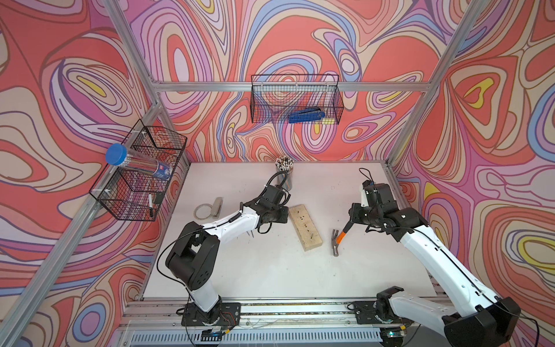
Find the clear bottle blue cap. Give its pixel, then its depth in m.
(117, 154), 0.630 m
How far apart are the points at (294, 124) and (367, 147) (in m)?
0.45
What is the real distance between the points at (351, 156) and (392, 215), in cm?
75.9
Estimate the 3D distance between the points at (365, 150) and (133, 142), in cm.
112.0
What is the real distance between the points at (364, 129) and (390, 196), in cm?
64.0
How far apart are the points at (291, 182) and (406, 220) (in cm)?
64.8
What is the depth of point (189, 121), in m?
1.06
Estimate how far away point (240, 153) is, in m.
1.22
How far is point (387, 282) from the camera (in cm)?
82.9
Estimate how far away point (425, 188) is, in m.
0.98
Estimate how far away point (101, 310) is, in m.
0.66
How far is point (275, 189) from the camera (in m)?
0.71
